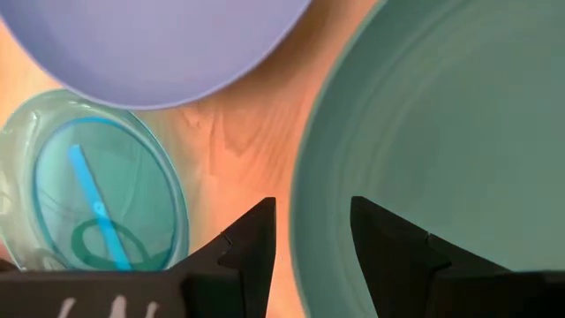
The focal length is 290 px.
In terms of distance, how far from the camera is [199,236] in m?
0.180

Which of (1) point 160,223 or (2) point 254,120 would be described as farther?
(1) point 160,223

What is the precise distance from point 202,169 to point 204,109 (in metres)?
0.035

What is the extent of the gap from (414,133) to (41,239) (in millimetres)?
267

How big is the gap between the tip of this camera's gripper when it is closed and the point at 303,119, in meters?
0.058

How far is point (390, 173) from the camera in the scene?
144 mm

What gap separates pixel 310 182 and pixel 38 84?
0.640ft

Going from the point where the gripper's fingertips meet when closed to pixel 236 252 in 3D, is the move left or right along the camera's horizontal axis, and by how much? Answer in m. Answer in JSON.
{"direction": "left", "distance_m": 0.021}

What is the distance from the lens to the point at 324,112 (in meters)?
0.143

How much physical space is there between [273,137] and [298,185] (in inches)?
1.16

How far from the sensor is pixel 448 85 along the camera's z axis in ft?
0.426

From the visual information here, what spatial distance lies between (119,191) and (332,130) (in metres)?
0.144

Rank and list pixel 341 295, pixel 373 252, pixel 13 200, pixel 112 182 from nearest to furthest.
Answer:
pixel 373 252
pixel 341 295
pixel 112 182
pixel 13 200

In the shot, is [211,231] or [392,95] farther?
[211,231]

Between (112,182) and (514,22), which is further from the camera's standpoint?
(112,182)

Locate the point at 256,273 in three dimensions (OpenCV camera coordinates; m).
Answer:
(-0.007, 0.027, 0.070)

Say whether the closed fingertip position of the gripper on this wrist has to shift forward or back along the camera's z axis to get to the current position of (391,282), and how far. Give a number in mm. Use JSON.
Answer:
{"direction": "back", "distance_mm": 37}

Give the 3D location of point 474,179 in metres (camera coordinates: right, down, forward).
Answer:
(0.090, 0.008, 0.134)

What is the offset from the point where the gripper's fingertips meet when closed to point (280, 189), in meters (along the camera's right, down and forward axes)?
(-0.013, -0.004, 0.051)

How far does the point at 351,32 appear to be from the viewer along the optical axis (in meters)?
0.136

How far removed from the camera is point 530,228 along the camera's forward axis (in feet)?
0.434

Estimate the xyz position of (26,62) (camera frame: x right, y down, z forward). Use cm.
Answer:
(-17.4, -6.7, 19.1)

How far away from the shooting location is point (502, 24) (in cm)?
12.0

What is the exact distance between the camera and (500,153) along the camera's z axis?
130mm

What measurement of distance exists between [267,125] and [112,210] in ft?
0.408

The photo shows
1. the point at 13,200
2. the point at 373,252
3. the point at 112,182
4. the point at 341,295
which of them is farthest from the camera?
the point at 13,200

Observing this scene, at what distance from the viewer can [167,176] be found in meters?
0.176
